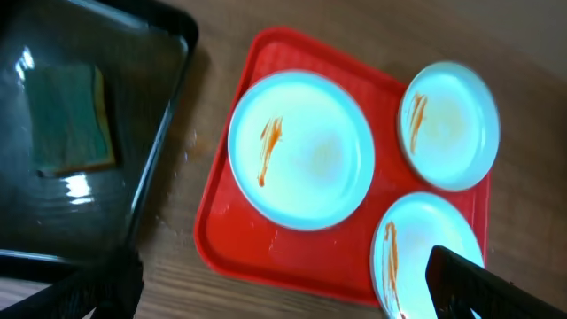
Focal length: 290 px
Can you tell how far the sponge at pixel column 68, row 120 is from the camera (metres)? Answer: 0.245 metres
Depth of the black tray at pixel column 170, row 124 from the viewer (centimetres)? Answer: 30.3 centimetres
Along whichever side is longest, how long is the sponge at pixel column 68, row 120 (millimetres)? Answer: 91 millimetres
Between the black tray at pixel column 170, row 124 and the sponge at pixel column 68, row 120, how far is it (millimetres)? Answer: 88 millimetres
